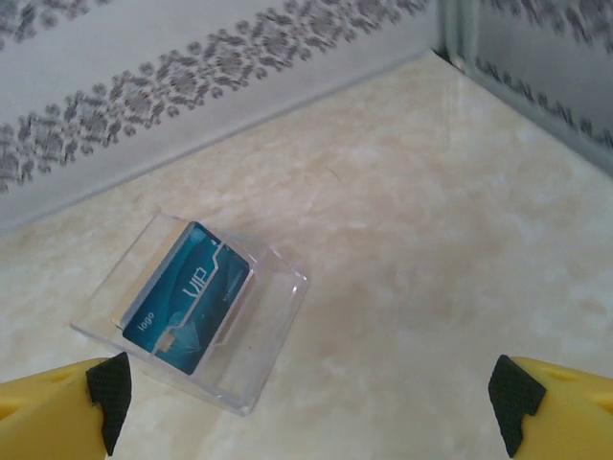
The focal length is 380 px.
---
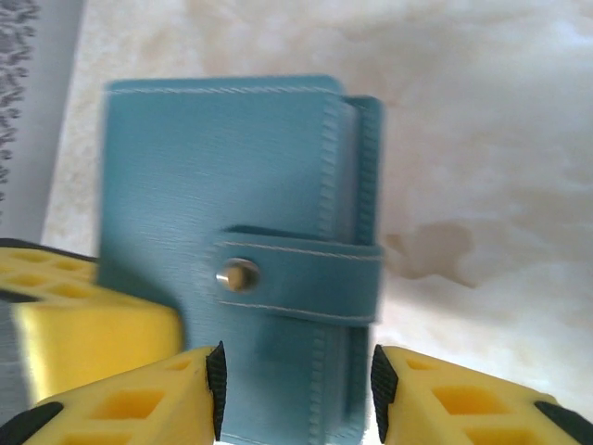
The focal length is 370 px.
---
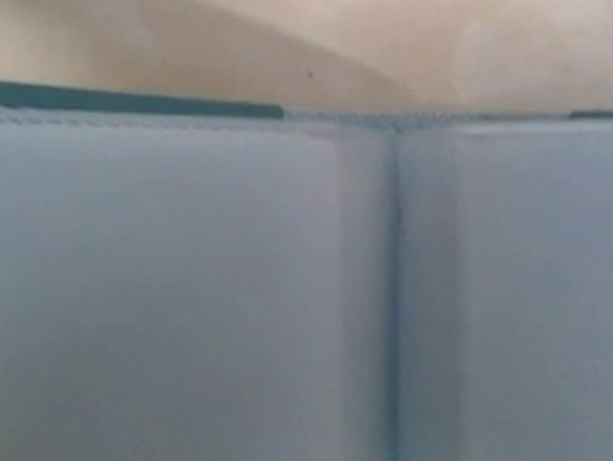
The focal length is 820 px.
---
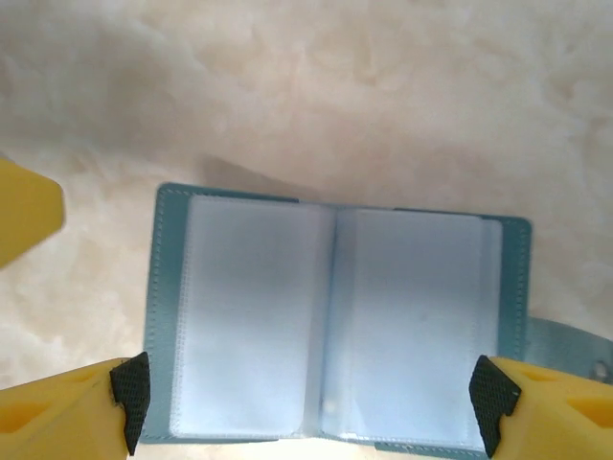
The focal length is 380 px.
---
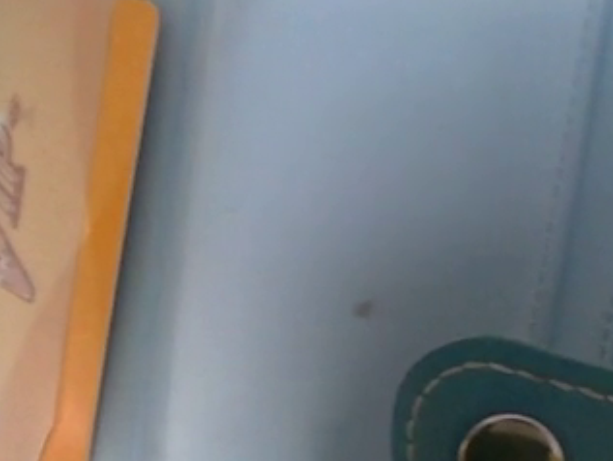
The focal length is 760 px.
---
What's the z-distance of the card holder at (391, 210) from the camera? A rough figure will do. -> 0.10 m
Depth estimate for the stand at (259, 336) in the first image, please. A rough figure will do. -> 0.27 m
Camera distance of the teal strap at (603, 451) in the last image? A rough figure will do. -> 0.07 m
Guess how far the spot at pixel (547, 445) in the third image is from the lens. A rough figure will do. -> 0.11 m
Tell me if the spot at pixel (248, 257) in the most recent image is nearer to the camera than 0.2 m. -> yes
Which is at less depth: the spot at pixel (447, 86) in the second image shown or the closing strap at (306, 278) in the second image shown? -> the closing strap at (306, 278) in the second image shown
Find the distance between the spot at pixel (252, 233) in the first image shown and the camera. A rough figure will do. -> 0.35 m
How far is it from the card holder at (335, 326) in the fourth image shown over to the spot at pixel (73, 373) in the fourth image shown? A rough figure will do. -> 0.10 m
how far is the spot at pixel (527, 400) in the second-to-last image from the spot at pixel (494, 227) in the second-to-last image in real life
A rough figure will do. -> 0.10 m
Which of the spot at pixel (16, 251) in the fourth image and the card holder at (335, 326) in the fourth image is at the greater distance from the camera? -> the card holder at (335, 326) in the fourth image
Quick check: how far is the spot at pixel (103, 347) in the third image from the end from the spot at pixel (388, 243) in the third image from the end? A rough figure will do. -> 0.04 m
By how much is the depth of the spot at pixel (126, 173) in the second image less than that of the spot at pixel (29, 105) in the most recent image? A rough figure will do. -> 0.02 m
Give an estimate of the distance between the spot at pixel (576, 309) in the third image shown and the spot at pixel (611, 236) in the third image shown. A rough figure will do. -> 0.01 m
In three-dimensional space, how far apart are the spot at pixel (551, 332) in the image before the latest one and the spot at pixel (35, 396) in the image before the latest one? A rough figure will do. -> 0.18 m
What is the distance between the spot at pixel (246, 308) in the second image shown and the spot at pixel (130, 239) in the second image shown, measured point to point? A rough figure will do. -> 0.04 m
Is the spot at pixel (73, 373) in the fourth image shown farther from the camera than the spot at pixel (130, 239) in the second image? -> no
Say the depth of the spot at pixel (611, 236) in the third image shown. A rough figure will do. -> 0.11 m
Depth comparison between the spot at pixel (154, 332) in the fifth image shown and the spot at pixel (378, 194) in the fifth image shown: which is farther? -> the spot at pixel (154, 332) in the fifth image shown
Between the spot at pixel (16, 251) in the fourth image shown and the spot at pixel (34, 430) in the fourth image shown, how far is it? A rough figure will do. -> 0.06 m
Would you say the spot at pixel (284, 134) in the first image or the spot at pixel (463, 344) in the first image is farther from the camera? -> the spot at pixel (284, 134) in the first image
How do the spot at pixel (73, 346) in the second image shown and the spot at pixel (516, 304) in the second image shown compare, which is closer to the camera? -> the spot at pixel (73, 346) in the second image shown
